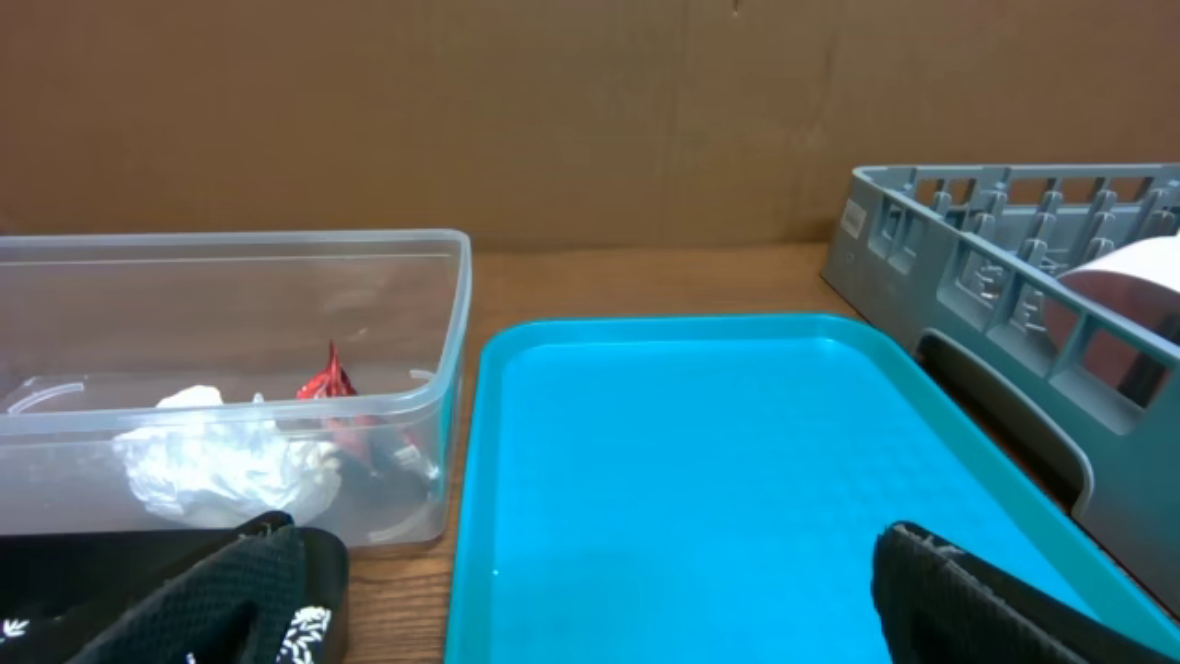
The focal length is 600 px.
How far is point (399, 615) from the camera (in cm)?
26.0
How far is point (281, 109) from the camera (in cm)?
51.7
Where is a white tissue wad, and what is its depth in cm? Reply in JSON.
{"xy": [214, 471], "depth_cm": 24.4}
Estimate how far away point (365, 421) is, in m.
0.235
